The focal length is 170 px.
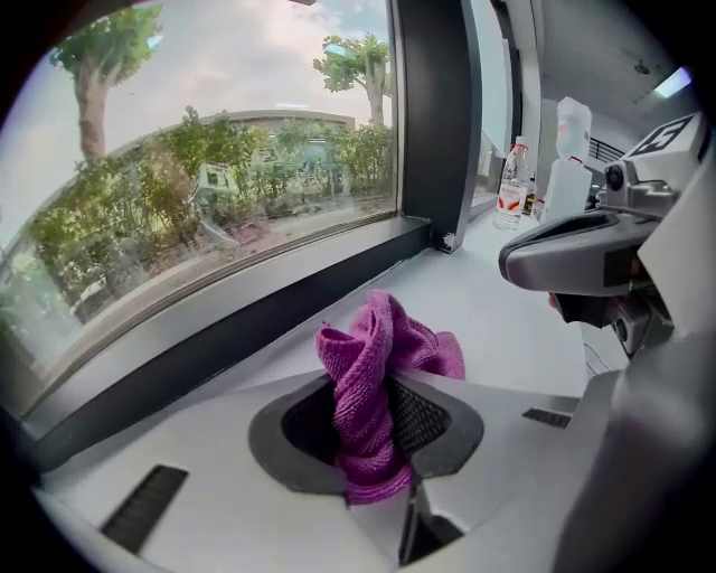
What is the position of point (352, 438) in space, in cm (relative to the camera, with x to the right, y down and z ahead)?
(-0.3, 8.0, 7.0)

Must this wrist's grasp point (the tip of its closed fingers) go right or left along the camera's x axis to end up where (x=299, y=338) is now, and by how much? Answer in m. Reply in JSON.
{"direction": "left", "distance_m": 0.068}

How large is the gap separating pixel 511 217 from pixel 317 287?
63.4 centimetres

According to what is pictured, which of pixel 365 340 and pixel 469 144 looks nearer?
pixel 365 340

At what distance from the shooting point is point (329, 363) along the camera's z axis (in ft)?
0.273

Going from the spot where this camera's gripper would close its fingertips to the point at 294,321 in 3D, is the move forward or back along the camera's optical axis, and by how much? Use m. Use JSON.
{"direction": "forward", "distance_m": 0.055}

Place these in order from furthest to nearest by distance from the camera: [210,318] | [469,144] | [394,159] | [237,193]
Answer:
[394,159], [469,144], [237,193], [210,318]

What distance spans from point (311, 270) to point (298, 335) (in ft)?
0.219

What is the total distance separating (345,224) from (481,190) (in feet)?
3.299

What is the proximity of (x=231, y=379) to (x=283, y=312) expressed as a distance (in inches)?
3.18

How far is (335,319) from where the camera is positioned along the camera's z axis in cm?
17.8

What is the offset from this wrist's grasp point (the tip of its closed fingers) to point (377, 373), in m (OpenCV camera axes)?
(0.001, -0.009, -0.030)

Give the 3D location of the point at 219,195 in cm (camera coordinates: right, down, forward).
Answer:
(-15.1, -9.8, 13.9)

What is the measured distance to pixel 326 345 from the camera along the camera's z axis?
0.083m

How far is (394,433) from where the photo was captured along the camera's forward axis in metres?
0.083

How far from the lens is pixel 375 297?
0.366ft

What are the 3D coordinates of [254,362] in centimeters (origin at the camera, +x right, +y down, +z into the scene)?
(-9.8, 7.2, 13.6)

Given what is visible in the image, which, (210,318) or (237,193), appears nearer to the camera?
(210,318)

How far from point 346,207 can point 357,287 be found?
0.453ft

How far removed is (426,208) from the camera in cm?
28.1

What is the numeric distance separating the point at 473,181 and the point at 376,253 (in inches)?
9.11

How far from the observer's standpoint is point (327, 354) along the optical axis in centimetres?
8.3

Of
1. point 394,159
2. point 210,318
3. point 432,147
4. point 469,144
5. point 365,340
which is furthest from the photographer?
point 394,159

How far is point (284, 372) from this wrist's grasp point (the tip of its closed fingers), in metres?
0.080

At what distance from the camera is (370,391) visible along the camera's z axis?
75mm

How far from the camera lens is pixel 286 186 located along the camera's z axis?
186 mm

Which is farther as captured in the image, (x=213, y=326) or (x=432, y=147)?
(x=432, y=147)
